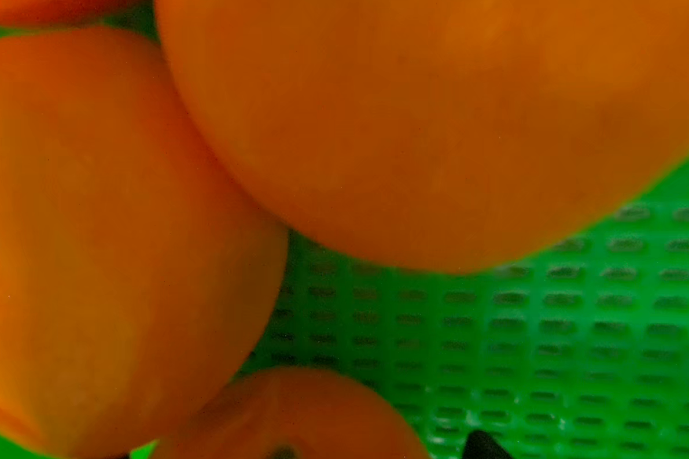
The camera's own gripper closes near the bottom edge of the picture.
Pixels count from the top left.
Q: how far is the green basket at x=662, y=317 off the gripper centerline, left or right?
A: 8 cm to the right.
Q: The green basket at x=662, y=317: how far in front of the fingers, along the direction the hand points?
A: Roughly 1 cm.
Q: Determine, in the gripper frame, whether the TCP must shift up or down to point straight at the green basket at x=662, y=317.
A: Up.
